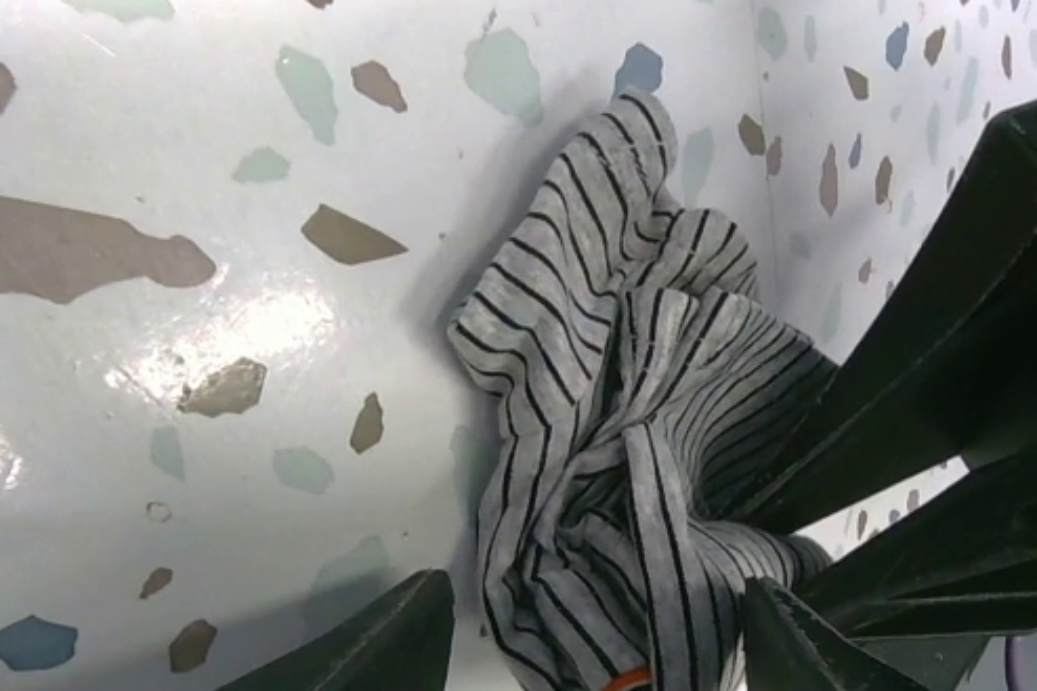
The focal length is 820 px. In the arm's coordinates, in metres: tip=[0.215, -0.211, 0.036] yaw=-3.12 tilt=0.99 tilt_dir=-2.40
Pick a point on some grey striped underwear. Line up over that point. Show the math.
Grey striped underwear: at (643, 381)
Going straight down, the gripper lands at: (561, 578)
Gap right in the image ≈ 0.021 m
Gap up in the image ≈ 0.035 m
Image right, in the arm's axes = (cos(yaw), sin(yaw)) = (cos(-3.12), sin(-3.12)) = (-1.000, -0.022)
Image up, in the arm's axes = (-sin(yaw), cos(yaw)) = (0.022, -1.000)
Move = gap right · image right + gap up · image up = 0.021 · (-1.000, -0.022) + 0.035 · (0.022, -1.000) = (-0.020, -0.035) m
Goal = tip + move = (0.215, -0.211) + (-0.020, -0.035) = (0.195, -0.246) m
Length of the move = √((-0.020)² + (-0.035)²) = 0.040 m
Lined up before moving (within 0.02 m)? 0.040 ≥ 0.02, so no
